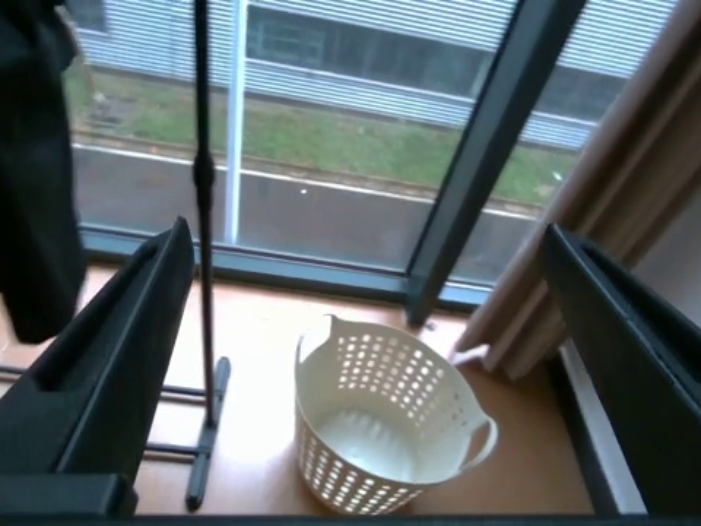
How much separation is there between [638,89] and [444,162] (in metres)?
0.624

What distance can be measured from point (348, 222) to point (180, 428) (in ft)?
2.876

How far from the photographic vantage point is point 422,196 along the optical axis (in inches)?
64.81

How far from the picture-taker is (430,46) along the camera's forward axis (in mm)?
1274

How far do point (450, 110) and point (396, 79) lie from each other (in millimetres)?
192

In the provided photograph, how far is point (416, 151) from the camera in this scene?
1519 millimetres

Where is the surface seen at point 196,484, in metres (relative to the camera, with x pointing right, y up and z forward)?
(-0.372, -0.535, 1.125)

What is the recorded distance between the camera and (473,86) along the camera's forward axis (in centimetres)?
136.4

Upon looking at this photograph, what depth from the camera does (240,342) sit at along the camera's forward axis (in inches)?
57.84

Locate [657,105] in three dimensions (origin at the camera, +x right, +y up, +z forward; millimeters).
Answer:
(642, 328, 1008)

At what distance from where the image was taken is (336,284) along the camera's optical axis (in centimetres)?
174.8

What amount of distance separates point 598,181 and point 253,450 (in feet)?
3.609

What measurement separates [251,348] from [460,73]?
3.320 feet

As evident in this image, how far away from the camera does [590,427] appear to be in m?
1.418

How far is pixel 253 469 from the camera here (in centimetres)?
121.1

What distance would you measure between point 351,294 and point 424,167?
535 millimetres

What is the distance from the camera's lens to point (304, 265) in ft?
5.836

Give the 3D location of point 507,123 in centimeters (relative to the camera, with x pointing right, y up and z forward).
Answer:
(38.0, 33.8, 116.2)
